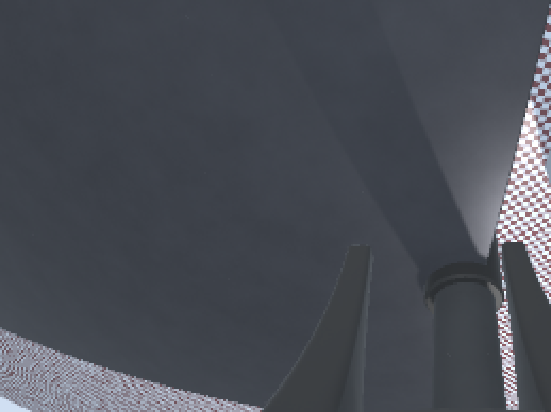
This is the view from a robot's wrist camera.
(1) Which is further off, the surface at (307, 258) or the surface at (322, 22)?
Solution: That's the surface at (307, 258).
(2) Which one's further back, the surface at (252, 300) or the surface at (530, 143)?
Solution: It's the surface at (530, 143).
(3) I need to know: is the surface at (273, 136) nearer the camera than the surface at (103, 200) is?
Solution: Yep
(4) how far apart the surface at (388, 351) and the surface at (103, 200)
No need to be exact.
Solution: About 41 cm.
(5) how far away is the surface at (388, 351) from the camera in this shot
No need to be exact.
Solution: The camera is 63 cm from the surface at (388, 351).
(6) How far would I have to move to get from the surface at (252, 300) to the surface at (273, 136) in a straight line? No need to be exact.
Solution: roughly 26 cm
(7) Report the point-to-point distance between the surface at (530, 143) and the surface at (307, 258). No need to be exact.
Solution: I'd say 105 cm.
